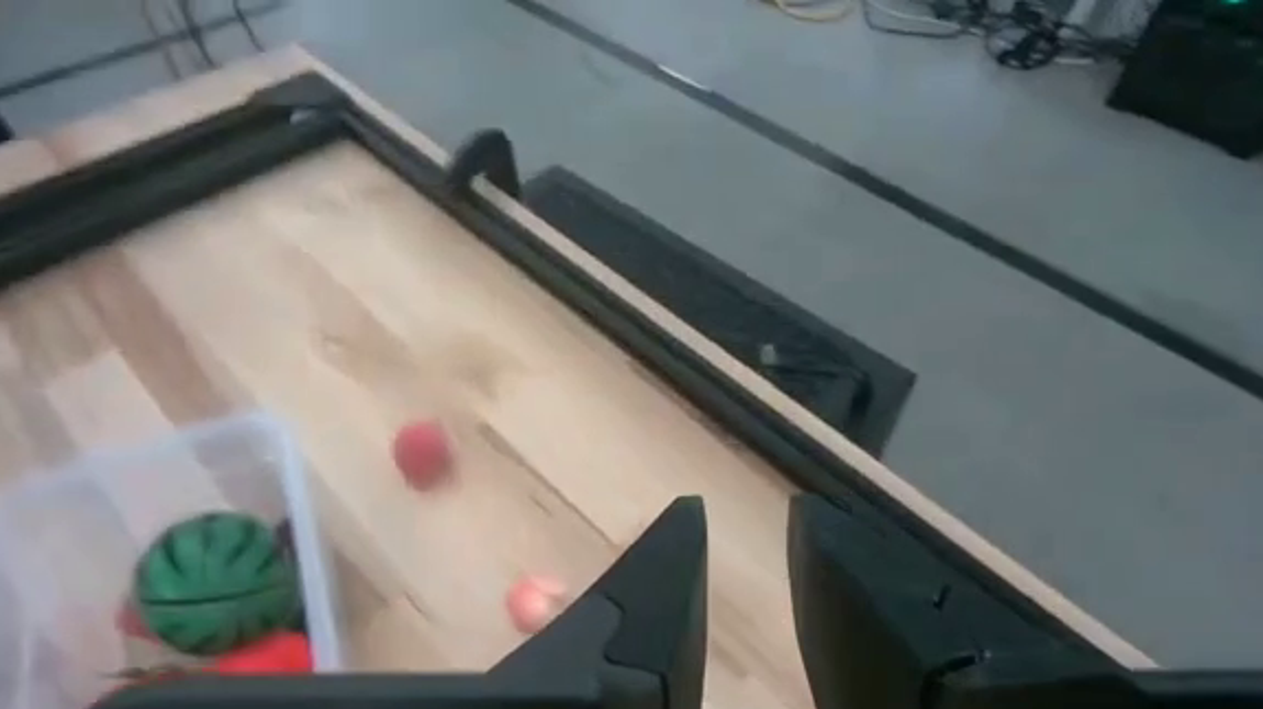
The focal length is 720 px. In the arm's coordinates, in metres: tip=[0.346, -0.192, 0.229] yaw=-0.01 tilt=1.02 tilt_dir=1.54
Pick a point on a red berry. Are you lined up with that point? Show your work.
Red berry: pixel (425, 453)
Where the gripper would land, going straight down: below the picture
Offset right in the picture ≈ -0.138 m
Offset up in the picture ≈ 0.160 m
Picture right, in the arm's axes = (cos(yaw), sin(yaw)) = (cos(-0.01), sin(-0.01)) = (1.000, -0.010)
Picture up, in the arm's axes = (-sin(yaw), cos(yaw)) = (0.010, 1.000)
Move = offset right × picture right + offset up × picture up = -0.138 × (1.000, -0.010) + 0.160 × (0.010, 1.000) = (-0.136, 0.161) m
New position = tip + move = (0.346, -0.192) + (-0.136, 0.161) = (0.210, -0.031) m
Distance to move = √((-0.136)² + 0.161²) = 0.211 m
Lined up (within 0.02 m)? 0.211 ≥ 0.02, so no
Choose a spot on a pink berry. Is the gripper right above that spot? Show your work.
Pink berry: pixel (539, 598)
Where the gripper would land, going straight down: below the picture
Offset right in the picture ≈ -0.065 m
Offset up in the picture ≈ 0.078 m
Picture right, in the arm's axes = (cos(yaw), sin(yaw)) = (cos(-0.01), sin(-0.01)) = (1.000, -0.010)
Picture up, in the arm's axes = (-sin(yaw), cos(yaw)) = (0.010, 1.000)
Move = offset right × picture right + offset up × picture up = -0.065 × (1.000, -0.010) + 0.078 × (0.010, 1.000) = (-0.064, 0.079) m
New position = tip + move = (0.346, -0.192) + (-0.064, 0.079) = (0.282, -0.113) m
Distance to move = √((-0.064)² + 0.079²) = 0.102 m
Lined up (within 0.02 m)? 0.102 ≥ 0.02, so no
